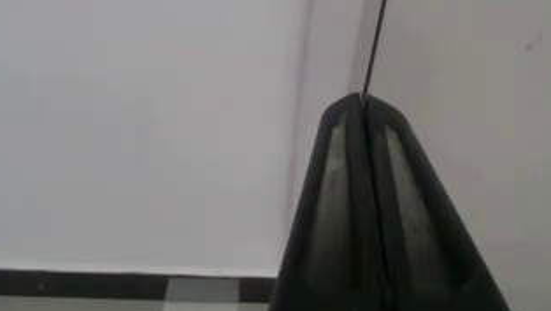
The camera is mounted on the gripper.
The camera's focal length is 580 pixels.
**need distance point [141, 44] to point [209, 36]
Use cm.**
Point [141, 44] and point [209, 36] are 8.3 centimetres apart.

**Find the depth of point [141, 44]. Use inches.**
Relative to the camera, point [141, 44] sits at a depth of 27.0 inches.

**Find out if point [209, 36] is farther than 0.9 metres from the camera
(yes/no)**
no

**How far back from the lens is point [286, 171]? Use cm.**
Point [286, 171] is at a depth of 83.3 centimetres.

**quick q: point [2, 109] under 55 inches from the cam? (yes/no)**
yes

